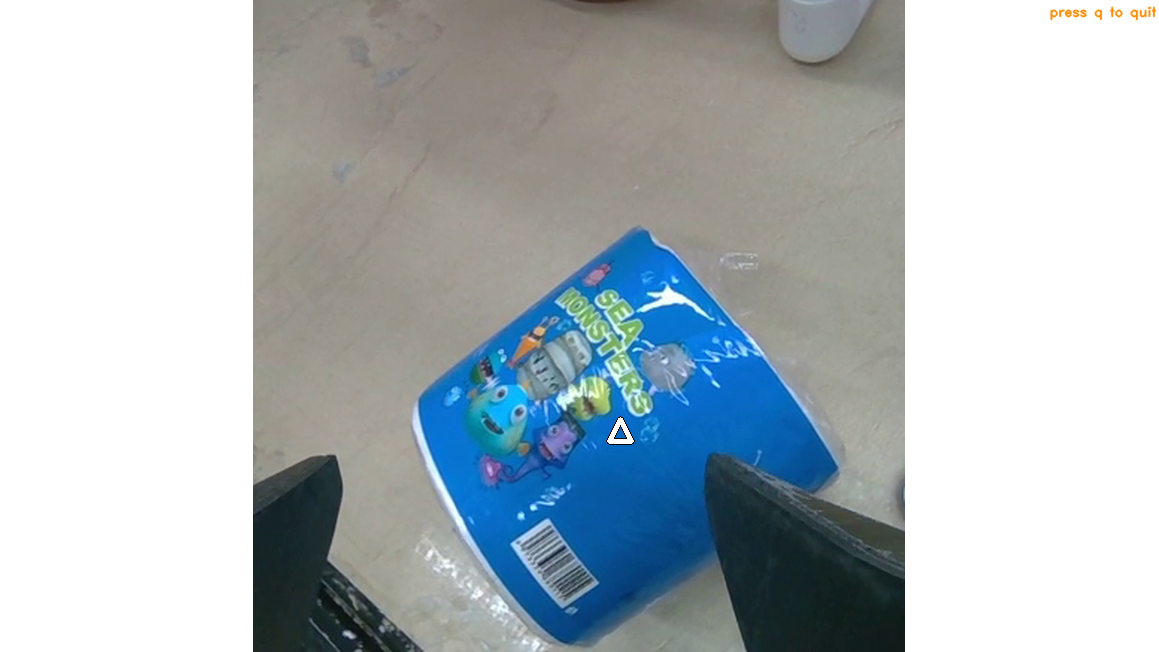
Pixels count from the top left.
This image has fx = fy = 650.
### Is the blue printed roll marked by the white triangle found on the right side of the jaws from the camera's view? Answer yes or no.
Yes

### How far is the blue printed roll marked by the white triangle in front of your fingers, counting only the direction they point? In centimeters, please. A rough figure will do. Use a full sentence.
In the gripper's forward direction, the gap from the tips to the blue printed roll marked by the white triangle measures 3 cm.

